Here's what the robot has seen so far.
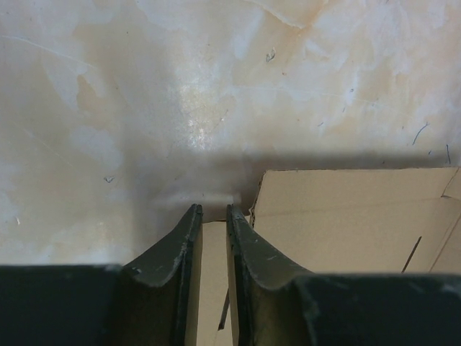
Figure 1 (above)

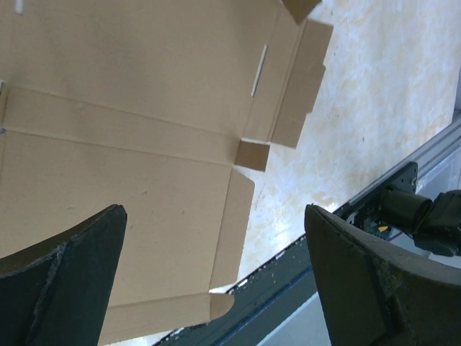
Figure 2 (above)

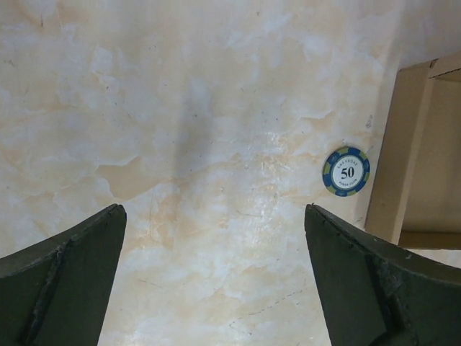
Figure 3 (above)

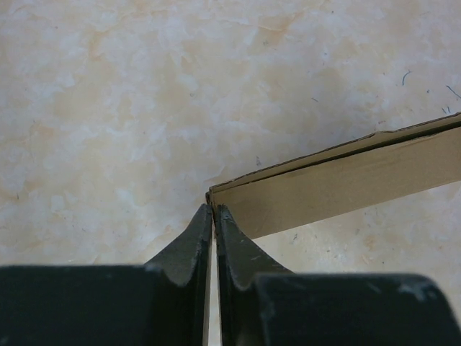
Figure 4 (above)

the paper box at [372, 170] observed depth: 179 millimeters.
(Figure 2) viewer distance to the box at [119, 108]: 231 millimeters.
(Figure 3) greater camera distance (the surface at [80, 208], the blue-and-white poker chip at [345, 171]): The blue-and-white poker chip at [345, 171].
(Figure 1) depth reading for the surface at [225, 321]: 210 millimeters.
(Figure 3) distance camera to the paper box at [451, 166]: 274 millimeters.
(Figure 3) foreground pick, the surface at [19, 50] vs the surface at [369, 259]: The surface at [369, 259].
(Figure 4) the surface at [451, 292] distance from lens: 299 millimeters.
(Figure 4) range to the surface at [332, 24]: 352 millimeters.
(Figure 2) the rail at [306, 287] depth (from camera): 463 millimeters.
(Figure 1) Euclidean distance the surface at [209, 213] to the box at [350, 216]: 115 millimeters.
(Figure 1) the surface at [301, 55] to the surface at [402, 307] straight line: 159 millimeters.
